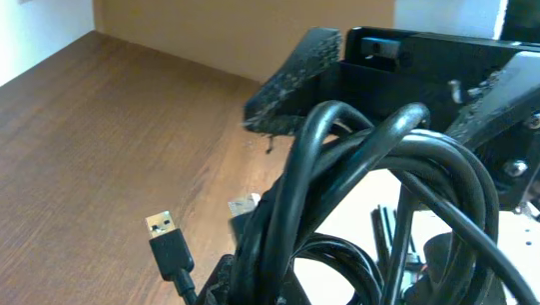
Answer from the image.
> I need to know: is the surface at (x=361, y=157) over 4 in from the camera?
no
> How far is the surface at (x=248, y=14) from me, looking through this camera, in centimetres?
78.8 cm
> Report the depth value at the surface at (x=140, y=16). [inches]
32.4 in
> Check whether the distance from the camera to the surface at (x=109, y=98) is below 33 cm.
no
